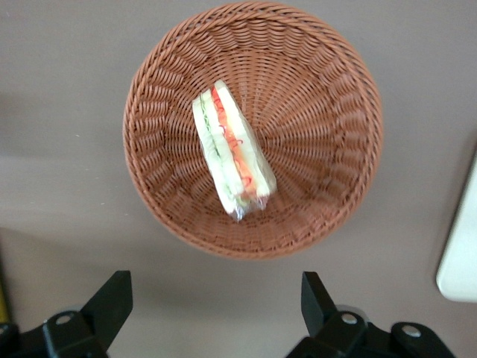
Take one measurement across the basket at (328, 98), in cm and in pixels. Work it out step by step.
Physical size ~ 28.7 cm
Edge pixels: (123, 130), (381, 130)
Apparent size = 381 - 123 = 258 px
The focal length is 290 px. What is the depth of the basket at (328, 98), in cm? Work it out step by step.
Depth = focal length * physical size / apparent size = 290 * 28.7 / 258 = 32.3 cm
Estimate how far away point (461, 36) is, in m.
0.335
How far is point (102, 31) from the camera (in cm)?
34.5
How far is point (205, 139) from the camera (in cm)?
30.6
